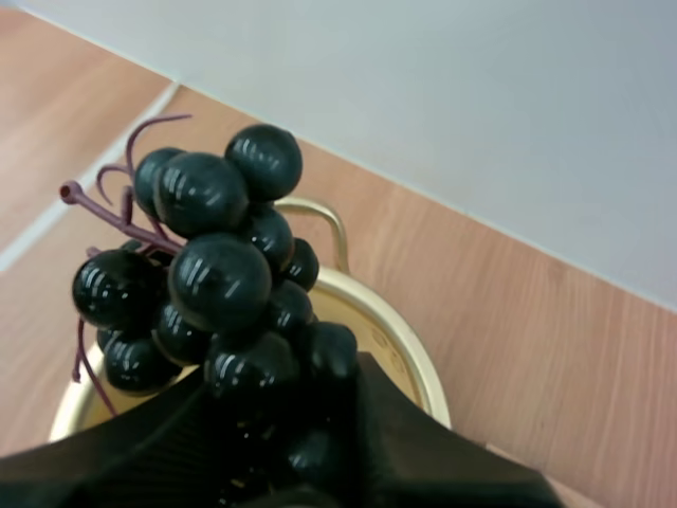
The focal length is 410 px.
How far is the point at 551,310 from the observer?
31.3cm

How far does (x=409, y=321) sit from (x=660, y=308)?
200 mm

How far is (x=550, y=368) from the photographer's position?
0.290m

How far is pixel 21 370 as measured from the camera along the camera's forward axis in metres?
0.262

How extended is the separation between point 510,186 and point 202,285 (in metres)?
0.236

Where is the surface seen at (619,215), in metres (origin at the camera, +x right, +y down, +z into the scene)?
(0.166, -0.025, 0.244)

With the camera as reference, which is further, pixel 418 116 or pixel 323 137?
pixel 323 137

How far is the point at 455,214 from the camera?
35.0 cm

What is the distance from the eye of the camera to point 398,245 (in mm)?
332

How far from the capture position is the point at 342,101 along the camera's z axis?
291 mm

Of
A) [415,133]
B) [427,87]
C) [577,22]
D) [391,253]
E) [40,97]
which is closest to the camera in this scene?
[577,22]

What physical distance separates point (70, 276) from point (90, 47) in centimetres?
27.1

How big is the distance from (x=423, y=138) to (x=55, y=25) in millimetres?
424

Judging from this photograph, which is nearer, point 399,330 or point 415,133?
point 399,330

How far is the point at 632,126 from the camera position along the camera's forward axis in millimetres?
203

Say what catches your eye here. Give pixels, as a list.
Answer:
- looped handle (324, 216)

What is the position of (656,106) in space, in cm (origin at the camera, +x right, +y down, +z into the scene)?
(14.8, -7.1, 19.1)

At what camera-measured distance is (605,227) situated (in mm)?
254
